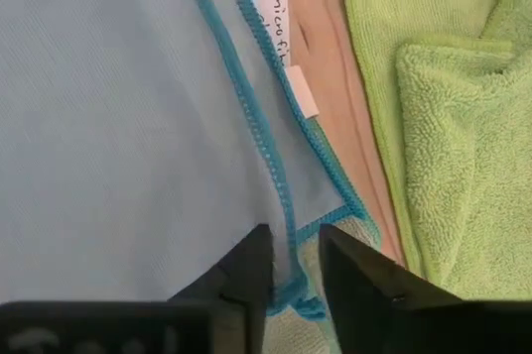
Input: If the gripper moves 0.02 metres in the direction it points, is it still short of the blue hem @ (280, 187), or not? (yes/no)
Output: Yes
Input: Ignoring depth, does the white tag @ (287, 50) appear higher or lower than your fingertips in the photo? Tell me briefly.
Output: The white tag @ (287, 50) is higher in the photo.
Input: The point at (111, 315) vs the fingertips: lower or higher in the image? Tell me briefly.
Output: The point at (111, 315) is lower in the image.
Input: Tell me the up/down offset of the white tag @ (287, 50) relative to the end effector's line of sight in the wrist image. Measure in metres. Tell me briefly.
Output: Looks like 0.060 metres up.
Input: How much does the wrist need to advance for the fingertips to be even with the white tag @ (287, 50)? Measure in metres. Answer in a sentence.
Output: I'd say 0.066 metres.
